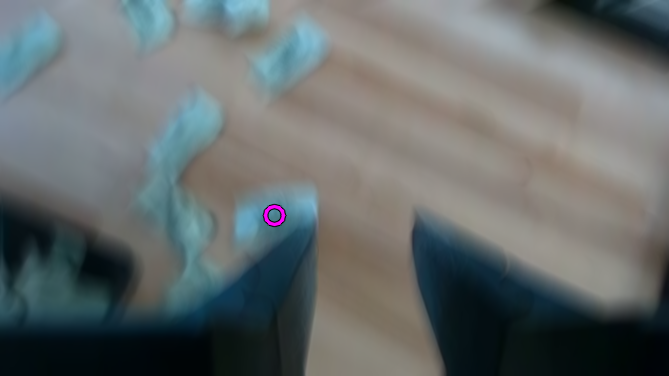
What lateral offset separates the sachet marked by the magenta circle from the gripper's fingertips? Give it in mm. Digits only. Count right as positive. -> -53
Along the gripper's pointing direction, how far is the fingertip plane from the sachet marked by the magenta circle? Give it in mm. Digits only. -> 155
